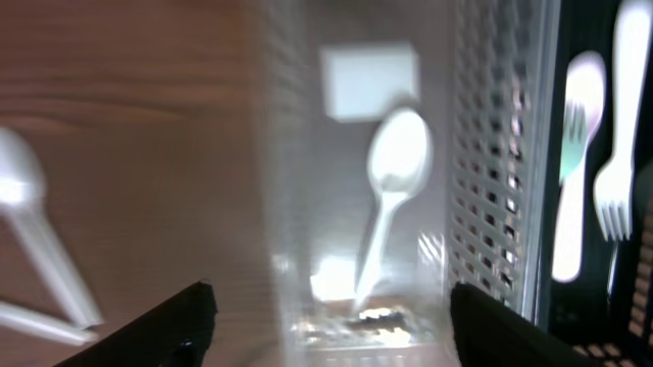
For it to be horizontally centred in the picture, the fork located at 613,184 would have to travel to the left.
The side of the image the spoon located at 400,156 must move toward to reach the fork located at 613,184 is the right.
